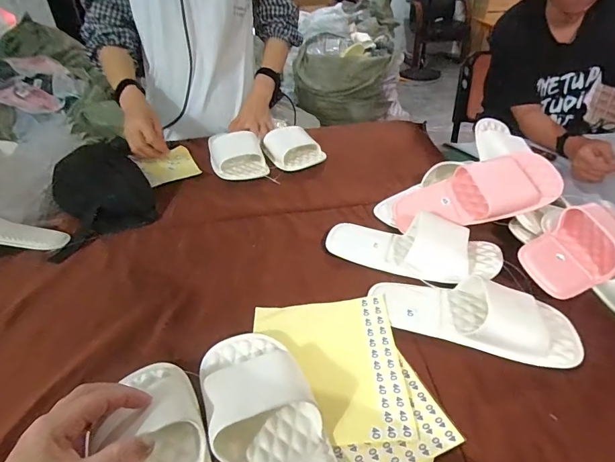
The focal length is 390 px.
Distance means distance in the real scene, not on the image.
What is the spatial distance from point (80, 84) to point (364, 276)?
7.398ft

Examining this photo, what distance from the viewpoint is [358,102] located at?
2.434m

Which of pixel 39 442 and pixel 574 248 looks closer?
pixel 39 442

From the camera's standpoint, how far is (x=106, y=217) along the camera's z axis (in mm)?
645

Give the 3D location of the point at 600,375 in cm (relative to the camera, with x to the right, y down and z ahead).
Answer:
(29.7, 14.6, 39.1)

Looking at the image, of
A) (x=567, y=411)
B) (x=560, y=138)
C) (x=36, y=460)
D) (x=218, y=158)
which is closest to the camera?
(x=36, y=460)

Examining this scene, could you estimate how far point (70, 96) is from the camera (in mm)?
1991

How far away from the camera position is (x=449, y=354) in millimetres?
416

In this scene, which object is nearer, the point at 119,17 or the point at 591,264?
the point at 591,264

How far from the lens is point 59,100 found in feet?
6.524

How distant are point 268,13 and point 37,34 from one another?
1.839m

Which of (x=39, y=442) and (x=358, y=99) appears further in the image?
(x=358, y=99)

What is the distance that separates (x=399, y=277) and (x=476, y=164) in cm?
21.6

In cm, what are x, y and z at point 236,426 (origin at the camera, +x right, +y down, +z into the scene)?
(-6.5, 18.0, 35.6)

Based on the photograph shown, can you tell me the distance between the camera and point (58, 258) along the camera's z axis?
23.19 inches

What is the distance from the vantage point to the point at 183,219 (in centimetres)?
66.0

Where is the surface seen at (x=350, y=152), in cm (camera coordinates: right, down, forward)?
(8.9, -16.5, 81.0)

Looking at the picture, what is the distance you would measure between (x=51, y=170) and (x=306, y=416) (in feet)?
2.161

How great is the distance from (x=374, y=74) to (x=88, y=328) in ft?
7.516

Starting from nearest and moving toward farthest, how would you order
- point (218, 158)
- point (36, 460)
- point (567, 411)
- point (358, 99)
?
point (36, 460) < point (567, 411) < point (218, 158) < point (358, 99)

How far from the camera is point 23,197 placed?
0.666 metres

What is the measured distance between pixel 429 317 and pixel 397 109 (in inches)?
92.43

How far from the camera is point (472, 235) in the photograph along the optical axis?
1.858 ft
